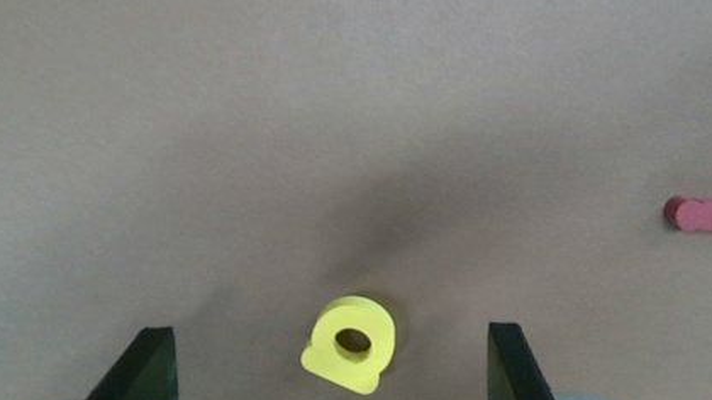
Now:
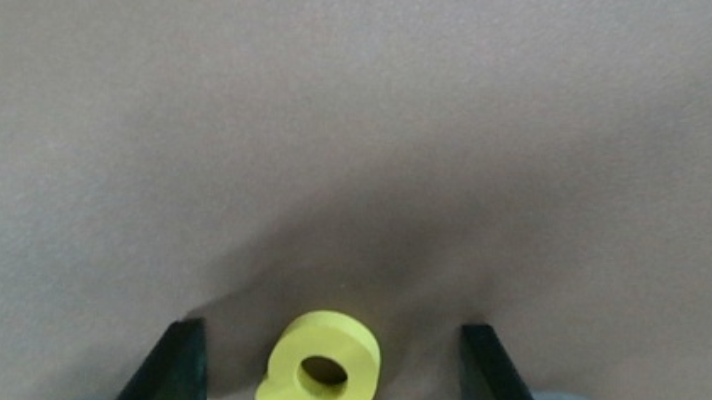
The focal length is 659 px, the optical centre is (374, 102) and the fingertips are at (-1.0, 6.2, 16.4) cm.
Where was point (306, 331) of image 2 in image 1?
[341, 310]
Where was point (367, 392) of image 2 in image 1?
[385, 357]
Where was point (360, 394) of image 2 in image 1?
[380, 358]
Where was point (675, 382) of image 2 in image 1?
[612, 353]
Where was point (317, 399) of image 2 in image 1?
[348, 361]
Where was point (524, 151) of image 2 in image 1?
[505, 179]
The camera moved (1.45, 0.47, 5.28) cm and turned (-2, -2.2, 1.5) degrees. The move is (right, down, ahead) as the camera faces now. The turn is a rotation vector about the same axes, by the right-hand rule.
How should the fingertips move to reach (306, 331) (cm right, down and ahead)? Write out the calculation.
Match in image 1: (341, 310)
Lens distortion: small
Corrected for the turn = (341, 310) rotated by (2, 2.2, -1.5) degrees = (372, 285)
Parallax in x = 372 - 306 = 66 px
Pixels from centre = 372 - 374 = -2 px
Depth = (focal length · move right - pixels from centre · move ahead) / parallax = (659 · 1.45 - (-2) · 5.28) / 66 = (955.55 - (-10.56)) / 66 = 966.11 / 66 = 14.6 cm
Right of the camera = (x - centre x) · depth / focal length = (306 - 374) · 14.6 / 659 = -1.5 cm
Down from the camera = (y - centre y) · depth / focal length = (331 - 102) · 14.6 / 659 = 5.1 cm
Offset = (right, down, depth) - fingertips = (-1.5, 5.1, 14.6) - (-1.0, 6.2, 16.4) = (-0.5, -1.1, -1.8) cm
Would closing now pinch that exact spot? maybe
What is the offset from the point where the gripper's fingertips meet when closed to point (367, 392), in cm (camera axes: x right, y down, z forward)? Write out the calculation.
Match in image 1: (385, 357)
Lens distortion: small
Corrected for the turn = (385, 357) rotated by (2, 2.2, -1.5) degrees = (416, 331)
Parallax in y = 331 - 392 = -61 px
Pixels from centre = 331 - 102 = 229 px
Depth = (focal length · move down - pixels from centre · move ahead) / parallax = (659 · 0.47 - 229 · 5.28) / (-61) = (309.73 - 1209.12) / (-61) = -899.39 / (-61) = 14.7 cm
Right of the camera = (x - centre x) · depth / focal length = (367 - 374) · 14.7 / 659 = -0.2 cm
Down from the camera = (y - centre y) · depth / focal length = (392 - 102) · 14.7 / 659 = 6.5 cm
Offset = (right, down, depth) - fingertips = (-0.2, 6.5, 14.7) - (-1.0, 6.2, 16.4) = (0.8, 0.3, -1.7) cm
Would closing now pinch that exact spot? yes
